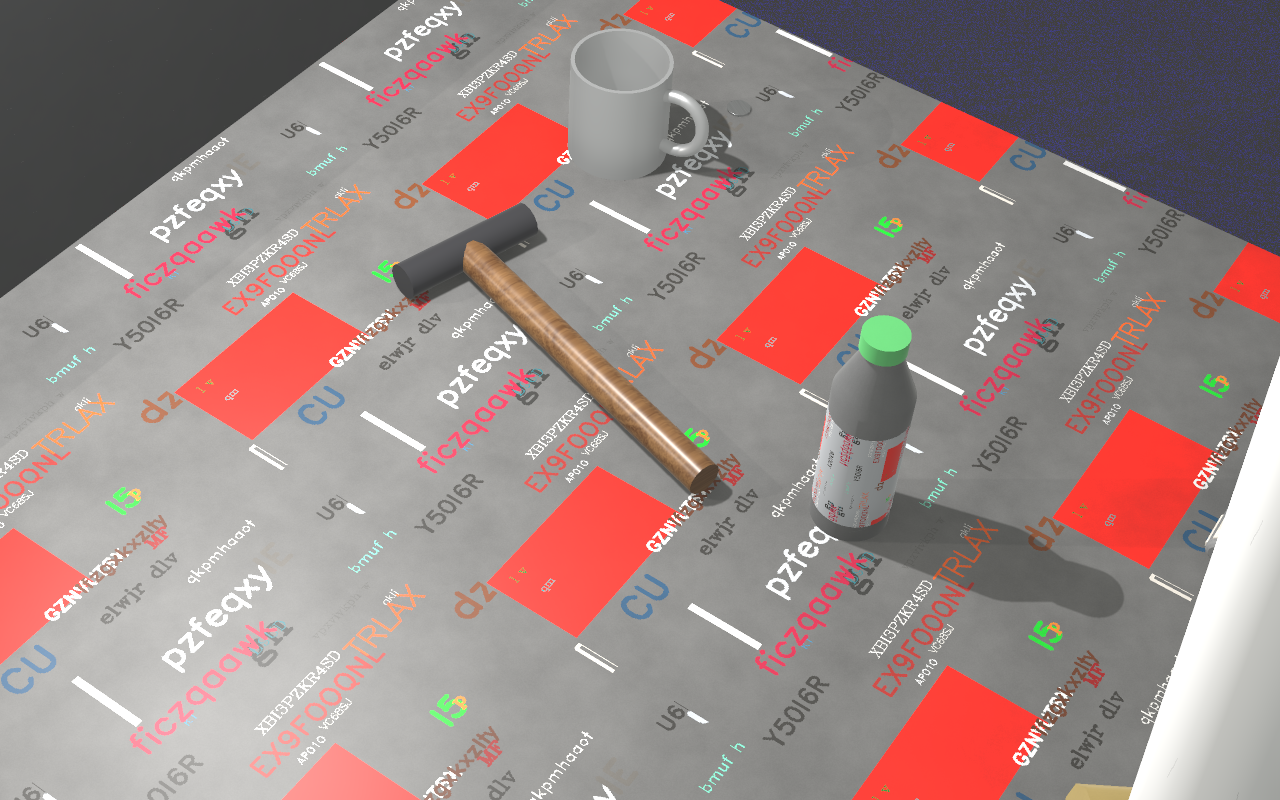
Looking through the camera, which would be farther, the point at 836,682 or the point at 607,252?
the point at 607,252

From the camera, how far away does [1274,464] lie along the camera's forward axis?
2.404ft

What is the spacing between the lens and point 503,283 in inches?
54.36

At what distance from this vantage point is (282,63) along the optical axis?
5.513ft

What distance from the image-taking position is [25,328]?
1361mm

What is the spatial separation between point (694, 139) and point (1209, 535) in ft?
1.559

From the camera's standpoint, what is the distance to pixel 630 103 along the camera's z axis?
4.725ft

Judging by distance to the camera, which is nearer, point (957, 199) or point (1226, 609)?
point (1226, 609)

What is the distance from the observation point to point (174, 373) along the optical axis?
1340 millimetres

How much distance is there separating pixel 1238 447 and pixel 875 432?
12.17 inches

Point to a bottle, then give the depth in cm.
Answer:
(865, 434), 119.6 cm

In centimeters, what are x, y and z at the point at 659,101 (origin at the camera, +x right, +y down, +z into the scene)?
(1.4, -22.1, 145.4)

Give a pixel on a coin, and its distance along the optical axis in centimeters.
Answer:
(738, 108), 155.7 centimeters

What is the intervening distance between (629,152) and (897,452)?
14.84 inches

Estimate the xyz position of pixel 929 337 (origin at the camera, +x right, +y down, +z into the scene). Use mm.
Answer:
(207, -45, 1402)

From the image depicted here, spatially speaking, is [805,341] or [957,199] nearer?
[805,341]

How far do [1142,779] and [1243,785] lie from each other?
0.061m

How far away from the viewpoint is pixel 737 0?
9.075 feet

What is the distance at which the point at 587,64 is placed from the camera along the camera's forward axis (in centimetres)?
149.2
